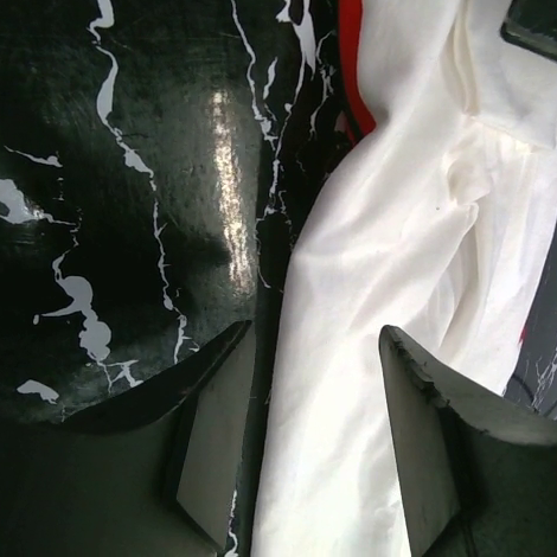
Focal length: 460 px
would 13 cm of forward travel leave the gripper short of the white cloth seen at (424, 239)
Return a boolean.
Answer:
False
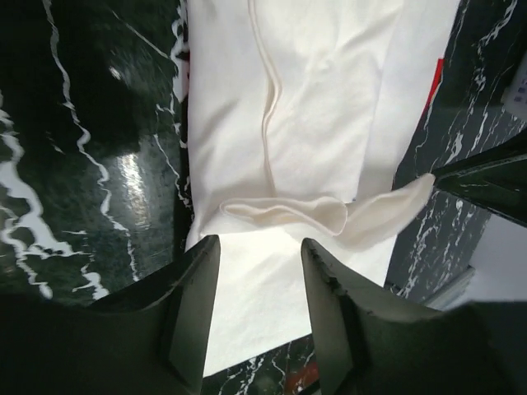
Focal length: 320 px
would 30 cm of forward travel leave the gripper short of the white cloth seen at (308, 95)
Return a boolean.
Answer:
False
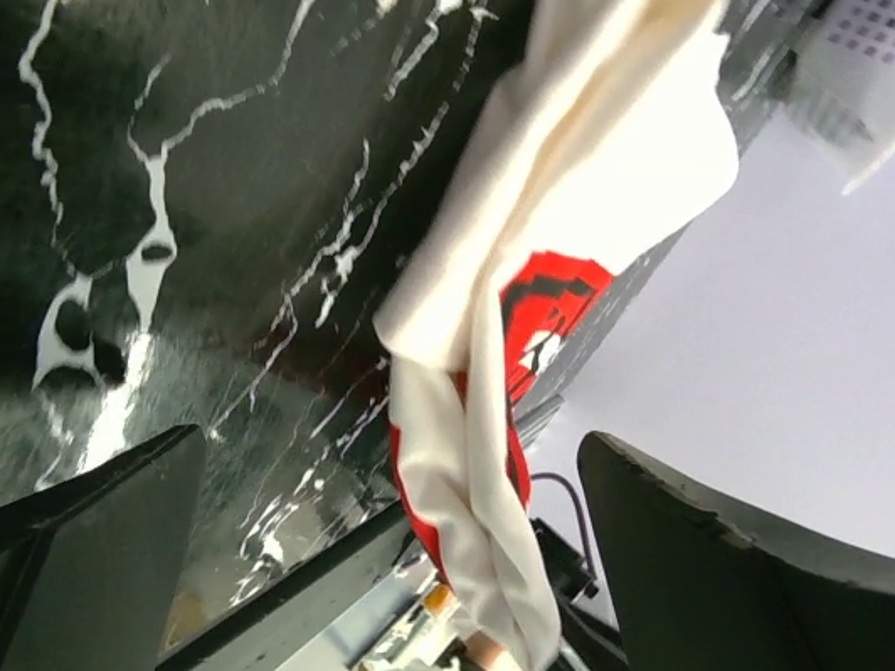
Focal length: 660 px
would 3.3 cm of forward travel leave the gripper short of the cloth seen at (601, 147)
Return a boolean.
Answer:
True
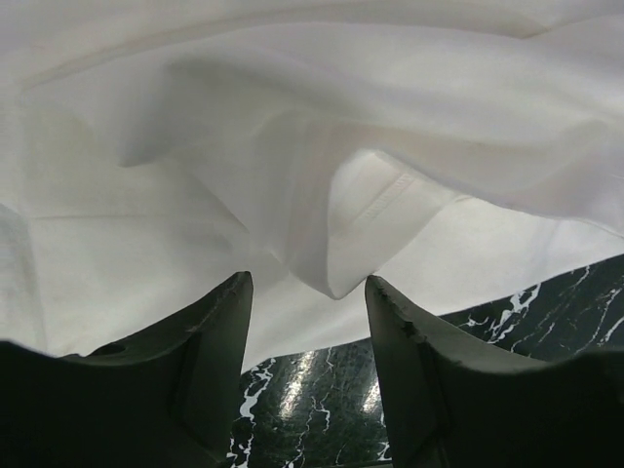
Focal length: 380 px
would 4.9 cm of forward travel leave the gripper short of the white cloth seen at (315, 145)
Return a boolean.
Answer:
False
